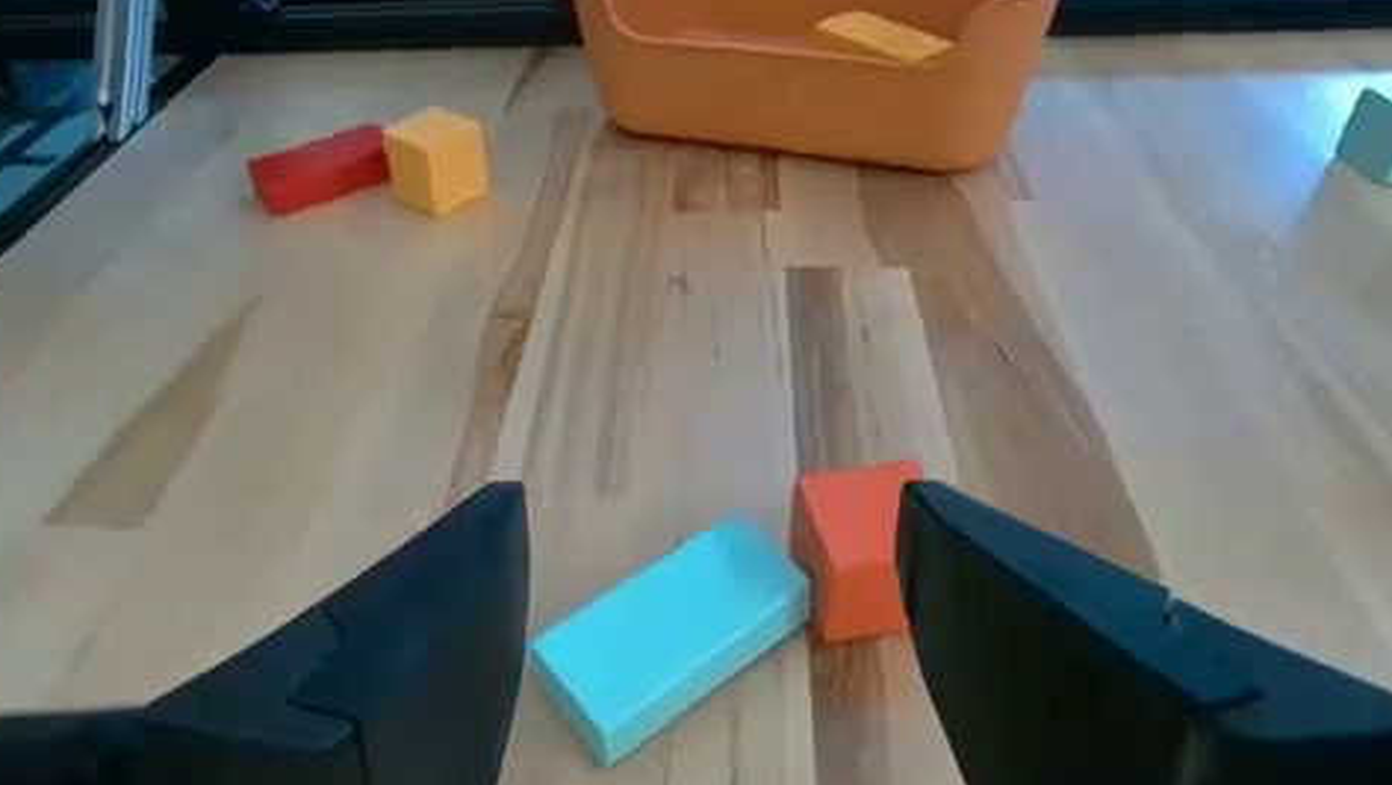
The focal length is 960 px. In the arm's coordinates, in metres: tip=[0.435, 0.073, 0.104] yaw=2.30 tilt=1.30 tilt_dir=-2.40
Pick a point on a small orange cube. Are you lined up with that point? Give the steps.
Small orange cube: pixel (859, 547)
Where the gripper would land if lowered straight down: below the picture
Error right in the picture: about 0.034 m
Error up in the picture: about 0.068 m
Picture right, in the arm's axes = (cos(yaw), sin(yaw)) = (cos(2.30), sin(2.30)) = (-0.666, 0.746)
Picture up, in the arm's axes = (-sin(yaw), cos(yaw)) = (-0.746, -0.666)
Move = error right * picture right + error up * picture up = 0.034 * (-0.666, 0.746) + 0.068 * (-0.746, -0.666) = (-0.073, -0.020) m
New position = tip + move = (0.435, 0.073) + (-0.073, -0.020) = (0.362, 0.053) m
Distance to move = sqrt((-0.073)^2 + (-0.020)^2) = 0.076 m
Lined up (within 0.02 m)? 0.076 >= 0.02, so no
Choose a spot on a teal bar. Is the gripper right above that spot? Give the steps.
Teal bar: pixel (670, 641)
Where the gripper would land if lowered straight down: below the picture
Error right in the picture: about -0.009 m
Error up in the picture: about 0.056 m
Picture right, in the arm's axes = (cos(yaw), sin(yaw)) = (cos(2.30), sin(2.30)) = (-0.666, 0.746)
Picture up, in the arm's axes = (-sin(yaw), cos(yaw)) = (-0.746, -0.666)
Move = error right * picture right + error up * picture up = -0.009 * (-0.666, 0.746) + 0.056 * (-0.746, -0.666) = (-0.036, -0.044) m
New position = tip + move = (0.435, 0.073) + (-0.036, -0.044) = (0.399, 0.029) m
Distance to move = sqrt((-0.036)^2 + (-0.044)^2) = 0.057 m
Lined up (within 0.02 m)? 0.057 >= 0.02, so no
